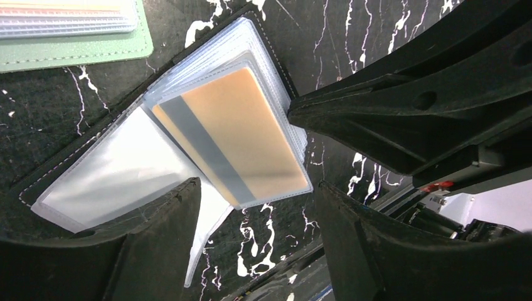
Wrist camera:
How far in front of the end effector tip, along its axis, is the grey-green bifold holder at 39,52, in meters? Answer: 0.017 m
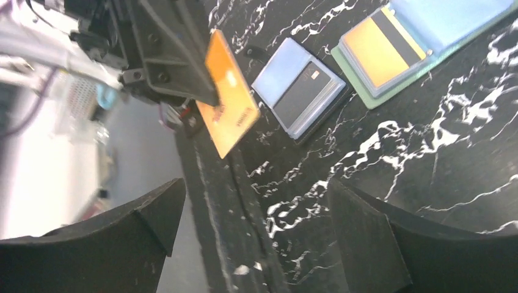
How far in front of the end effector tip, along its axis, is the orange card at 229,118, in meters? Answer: 0.040 m
